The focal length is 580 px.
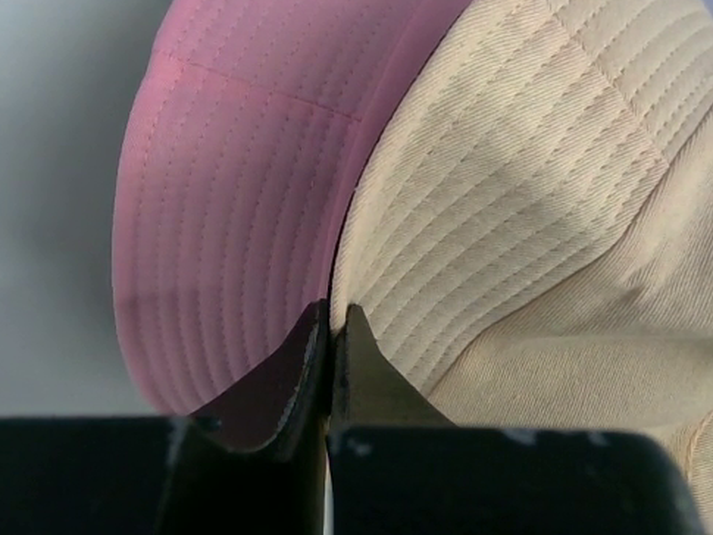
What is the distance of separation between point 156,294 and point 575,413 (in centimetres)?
13.1

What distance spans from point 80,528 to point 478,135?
0.135m

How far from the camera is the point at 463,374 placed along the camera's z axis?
0.178 m

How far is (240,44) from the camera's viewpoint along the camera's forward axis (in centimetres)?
16.4

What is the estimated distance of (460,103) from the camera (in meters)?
0.142

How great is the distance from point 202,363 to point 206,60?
89mm

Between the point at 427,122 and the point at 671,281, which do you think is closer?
the point at 427,122

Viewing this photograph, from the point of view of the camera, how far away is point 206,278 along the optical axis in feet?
0.560

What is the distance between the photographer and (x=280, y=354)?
0.105m

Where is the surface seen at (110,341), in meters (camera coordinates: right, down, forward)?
(-0.107, 0.032, 0.252)

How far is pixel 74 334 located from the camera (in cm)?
23.9

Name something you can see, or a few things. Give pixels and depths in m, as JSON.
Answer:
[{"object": "tan brim", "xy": [525, 168], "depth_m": 0.152}, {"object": "pink bucket hat", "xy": [262, 137], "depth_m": 0.163}]

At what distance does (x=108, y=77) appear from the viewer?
0.833ft

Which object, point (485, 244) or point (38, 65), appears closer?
point (485, 244)

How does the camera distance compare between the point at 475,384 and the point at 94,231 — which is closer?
the point at 475,384

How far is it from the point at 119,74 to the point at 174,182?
12.1cm

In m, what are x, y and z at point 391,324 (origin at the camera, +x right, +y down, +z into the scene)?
(0.010, 0.016, 0.165)

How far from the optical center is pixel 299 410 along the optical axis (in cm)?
8.1
